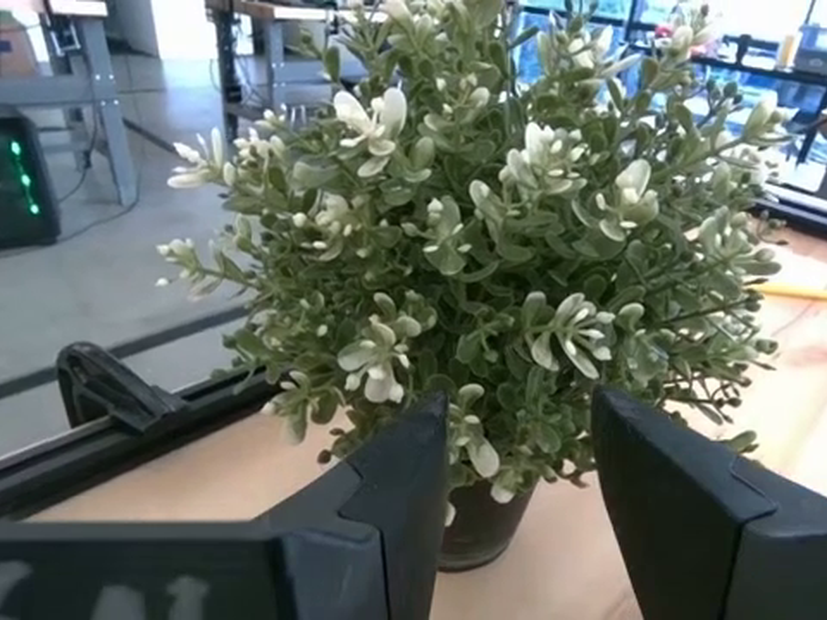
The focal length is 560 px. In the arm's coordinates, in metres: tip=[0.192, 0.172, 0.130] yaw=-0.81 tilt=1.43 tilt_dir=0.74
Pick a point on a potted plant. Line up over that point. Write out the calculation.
Potted plant: pixel (490, 248)
Going straight down, the gripper lands: below the picture
Gap right in the picture ≈ -0.006 m
Gap up in the picture ≈ 0.050 m
Picture right, in the arm's axes = (cos(yaw), sin(yaw)) = (cos(-0.81), sin(-0.81)) = (0.689, -0.724)
Picture up, in the arm's axes = (-sin(yaw), cos(yaw)) = (0.724, 0.689)
Move = gap right × picture right + gap up × picture up = -0.006 × (0.689, -0.724) + 0.050 × (0.724, 0.689) = (0.032, 0.039) m
New position = tip + move = (0.192, 0.172) + (0.032, 0.039) = (0.224, 0.211) m
Length of the move = √(0.032² + 0.039²) = 0.050 m
Already lined up (within 0.02 m)? 0.050 ≥ 0.02, so no
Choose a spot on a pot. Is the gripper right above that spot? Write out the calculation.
Pot: pixel (479, 534)
Going straight down, the gripper lands: below the picture
Gap right in the picture ≈ 0.010 m
Gap up in the picture ≈ 0.072 m
Picture right, in the arm's axes = (cos(yaw), sin(yaw)) = (cos(-0.81), sin(-0.81)) = (0.689, -0.724)
Picture up, in the arm's axes = (-sin(yaw), cos(yaw)) = (0.724, 0.689)
Move = gap right × picture right + gap up × picture up = 0.010 × (0.689, -0.724) + 0.072 × (0.724, 0.689) = (0.059, 0.042) m
New position = tip + move = (0.192, 0.172) + (0.059, 0.042) = (0.251, 0.214) m
Length of the move = √(0.059² + 0.042²) = 0.072 m
Lined up (within 0.02 m)? 0.072 ≥ 0.02, so no
